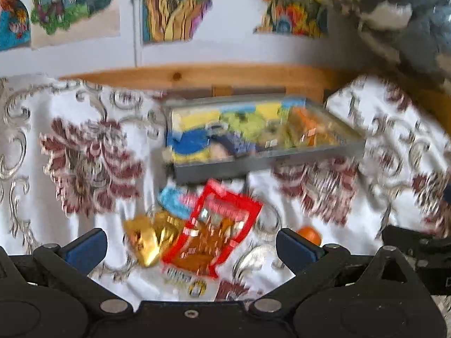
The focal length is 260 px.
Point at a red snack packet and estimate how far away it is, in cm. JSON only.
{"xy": [222, 219], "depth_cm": 32.4}
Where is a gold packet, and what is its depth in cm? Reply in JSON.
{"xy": [150, 238], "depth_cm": 28.4}
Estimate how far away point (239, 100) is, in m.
0.604
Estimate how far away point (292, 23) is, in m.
0.612
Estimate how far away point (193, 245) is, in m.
0.297
